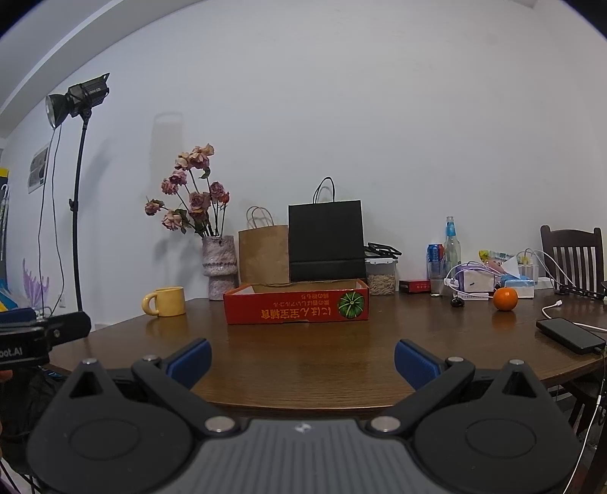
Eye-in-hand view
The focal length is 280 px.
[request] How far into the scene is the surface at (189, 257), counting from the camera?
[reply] Maybe 45.1 inches.
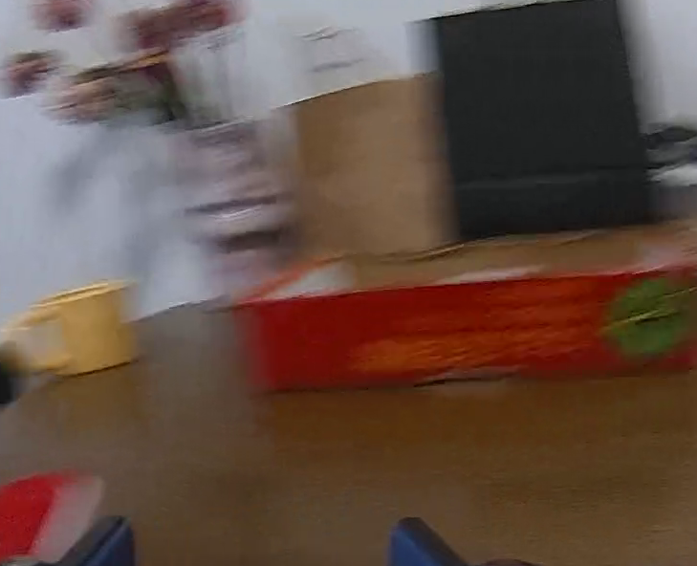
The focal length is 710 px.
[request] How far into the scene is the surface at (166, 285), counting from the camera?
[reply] Maybe 42.8 inches.
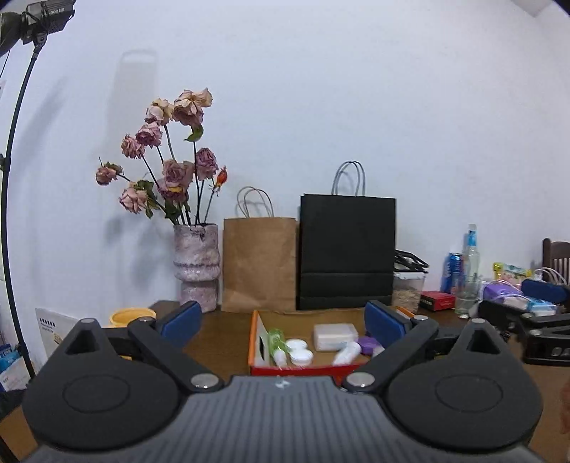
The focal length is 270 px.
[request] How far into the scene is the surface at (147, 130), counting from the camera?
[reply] Maybe 19.6 inches.
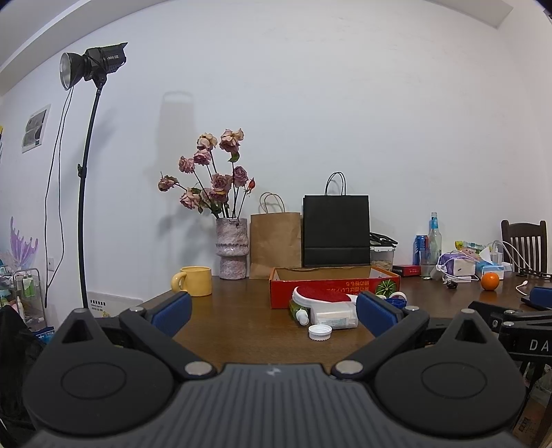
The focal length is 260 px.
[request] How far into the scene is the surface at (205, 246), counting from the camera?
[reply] Maybe 43.4 inches.
